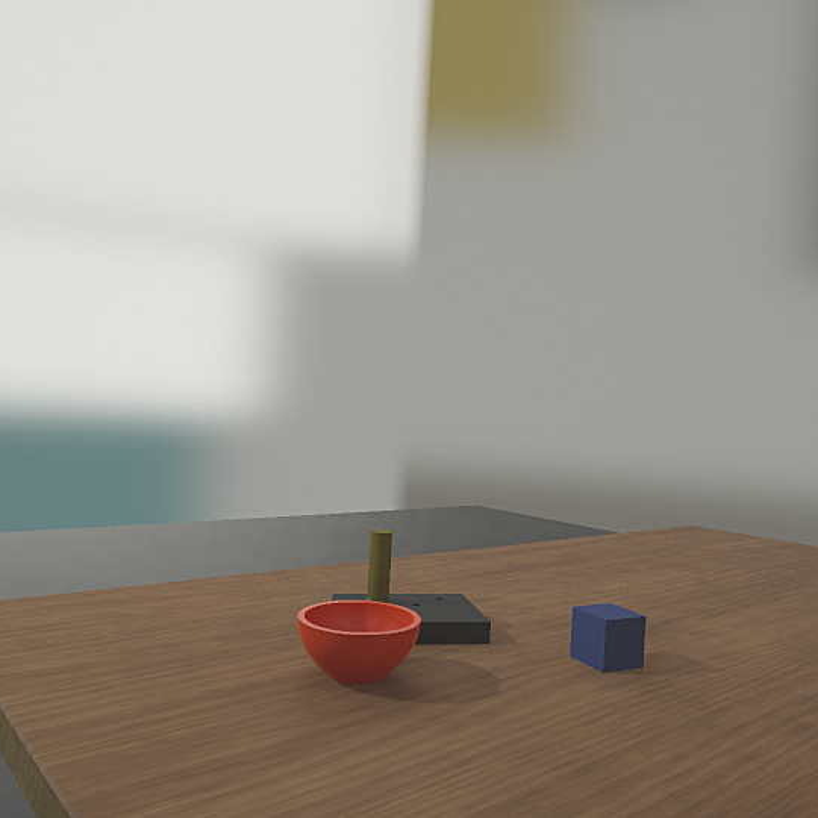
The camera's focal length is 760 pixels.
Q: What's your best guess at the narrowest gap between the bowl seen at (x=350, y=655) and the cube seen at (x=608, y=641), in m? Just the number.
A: 0.143
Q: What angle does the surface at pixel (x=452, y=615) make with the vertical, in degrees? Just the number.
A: 89
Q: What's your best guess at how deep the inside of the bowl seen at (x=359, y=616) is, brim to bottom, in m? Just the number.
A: 0.039
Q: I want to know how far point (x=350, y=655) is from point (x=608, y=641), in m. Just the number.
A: 0.214
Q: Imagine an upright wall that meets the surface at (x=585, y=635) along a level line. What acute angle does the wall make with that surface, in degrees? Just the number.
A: 0
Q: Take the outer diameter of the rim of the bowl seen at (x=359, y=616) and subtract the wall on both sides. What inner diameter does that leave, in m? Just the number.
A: 0.082
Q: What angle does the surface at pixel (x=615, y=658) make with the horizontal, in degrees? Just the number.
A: 90
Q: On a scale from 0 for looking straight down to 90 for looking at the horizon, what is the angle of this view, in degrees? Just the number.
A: 90
